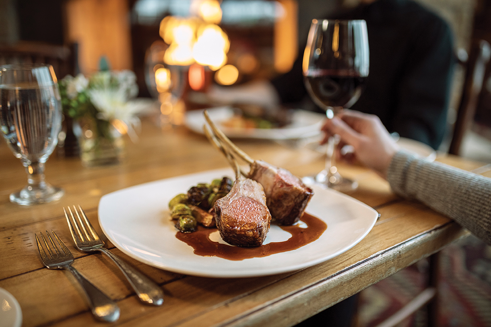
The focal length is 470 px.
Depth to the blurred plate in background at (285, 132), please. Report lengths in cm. Approx. 87.2 cm
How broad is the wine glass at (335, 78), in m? Approx. 0.079 m
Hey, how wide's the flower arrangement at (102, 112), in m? Approx. 0.135 m
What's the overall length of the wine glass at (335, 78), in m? Approx. 0.217 m
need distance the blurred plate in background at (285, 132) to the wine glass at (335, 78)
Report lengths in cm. Approx. 26.5 cm
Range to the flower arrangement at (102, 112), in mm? Approx. 687 mm
